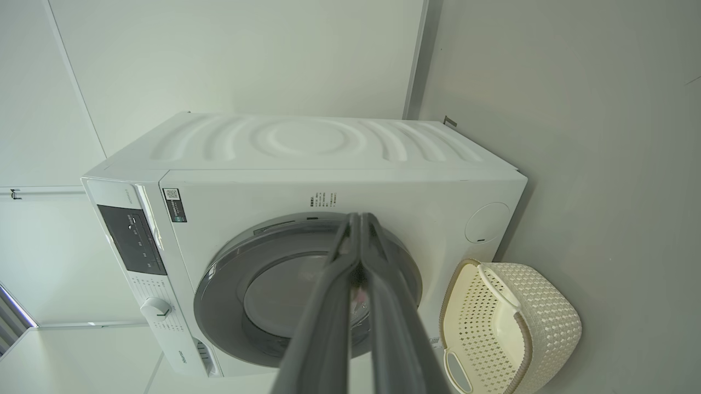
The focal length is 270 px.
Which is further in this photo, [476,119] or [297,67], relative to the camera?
[297,67]

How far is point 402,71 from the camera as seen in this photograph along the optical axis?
0.963 meters

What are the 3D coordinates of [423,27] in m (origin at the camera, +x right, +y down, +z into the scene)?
(0.249, -0.651, 0.897)

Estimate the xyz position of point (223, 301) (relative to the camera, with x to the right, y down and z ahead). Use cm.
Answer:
(-26.8, 17.6, 55.9)

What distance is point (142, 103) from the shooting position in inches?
36.89

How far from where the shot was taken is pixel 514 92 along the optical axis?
0.615m

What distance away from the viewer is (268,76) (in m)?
0.948

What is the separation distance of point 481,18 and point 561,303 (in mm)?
763

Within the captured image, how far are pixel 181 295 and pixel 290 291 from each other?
23.8cm

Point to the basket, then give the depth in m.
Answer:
(553, 306), 0.464 m

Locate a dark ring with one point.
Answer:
[218, 279]

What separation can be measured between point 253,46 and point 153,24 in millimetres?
311

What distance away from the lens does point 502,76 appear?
0.656m

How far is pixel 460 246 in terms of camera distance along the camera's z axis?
23.05 inches

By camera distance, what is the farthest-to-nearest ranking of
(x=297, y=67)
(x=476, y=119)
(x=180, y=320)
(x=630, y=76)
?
(x=297, y=67)
(x=476, y=119)
(x=180, y=320)
(x=630, y=76)

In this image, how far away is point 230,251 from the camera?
0.490 metres

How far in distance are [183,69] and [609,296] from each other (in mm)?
1271

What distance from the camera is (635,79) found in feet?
1.219

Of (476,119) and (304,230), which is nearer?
(304,230)
